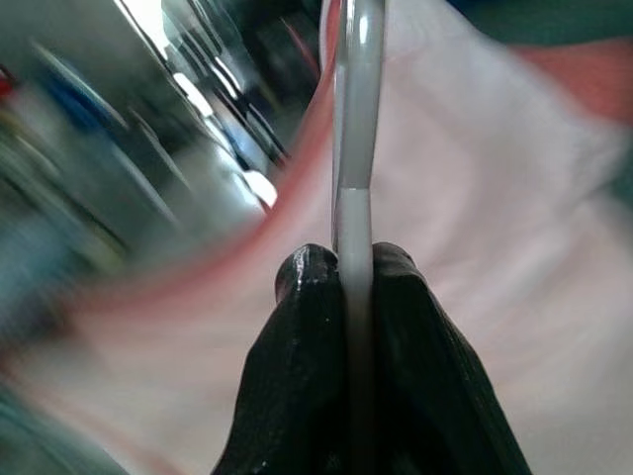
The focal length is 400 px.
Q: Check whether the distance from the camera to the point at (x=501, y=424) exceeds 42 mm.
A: Yes.
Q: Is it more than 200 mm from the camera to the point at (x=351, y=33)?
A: No.
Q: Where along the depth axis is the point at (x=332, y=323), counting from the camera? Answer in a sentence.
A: Measured from the camera, the point at (x=332, y=323) is 65 mm away.
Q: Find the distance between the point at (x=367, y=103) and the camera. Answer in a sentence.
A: Relative to the camera, the point at (x=367, y=103) sits at a depth of 78 mm.
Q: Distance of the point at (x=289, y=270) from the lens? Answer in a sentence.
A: The distance from the camera to the point at (x=289, y=270) comes out to 81 mm.
